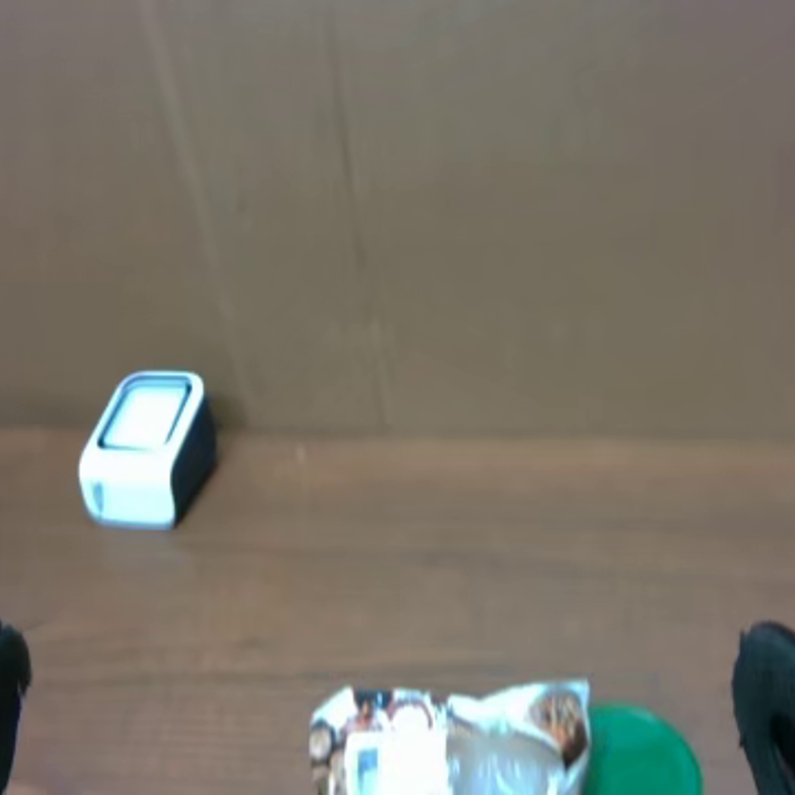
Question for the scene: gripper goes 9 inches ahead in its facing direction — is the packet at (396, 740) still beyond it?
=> no
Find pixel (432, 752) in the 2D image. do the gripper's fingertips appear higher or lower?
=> higher
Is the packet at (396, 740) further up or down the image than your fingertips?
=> down
